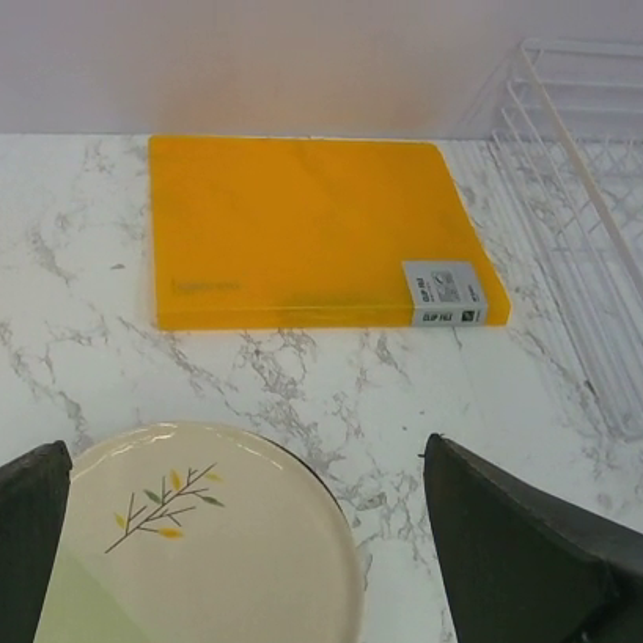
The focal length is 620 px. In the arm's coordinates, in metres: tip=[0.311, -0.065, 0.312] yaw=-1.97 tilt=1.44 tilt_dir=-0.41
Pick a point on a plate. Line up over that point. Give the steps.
Plate: at (198, 632)
Where the gripper would land: (199, 637)
Offset right in the image ≈ -0.001 m
Offset up in the image ≈ 0.002 m
Image right, in the arm's axes = (cos(yaw), sin(yaw)) = (cos(-1.97), sin(-1.97)) = (-0.389, -0.921)
Image up, in the arm's axes = (-sin(yaw), cos(yaw)) = (0.921, -0.389)
Move = offset right × image right + offset up × image up = -0.001 × (-0.389, -0.921) + 0.002 × (0.921, -0.389) = (0.002, 0.000) m
New position = tip + move = (0.311, -0.065) + (0.002, 0.000) = (0.313, -0.065) m
Distance to move = √(0.002² + 0.000²) = 0.002 m
Lined up already (within 0.02 m)? 0.002 < 0.02, so yes
